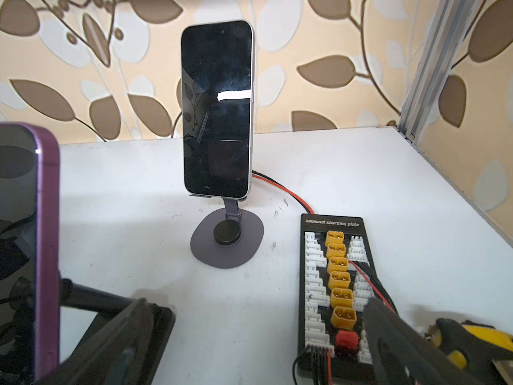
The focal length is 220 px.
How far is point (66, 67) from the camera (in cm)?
41.9
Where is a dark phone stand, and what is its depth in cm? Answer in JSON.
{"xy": [227, 235], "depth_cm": 24.8}
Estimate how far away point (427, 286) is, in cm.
19.7
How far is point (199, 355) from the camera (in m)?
0.170
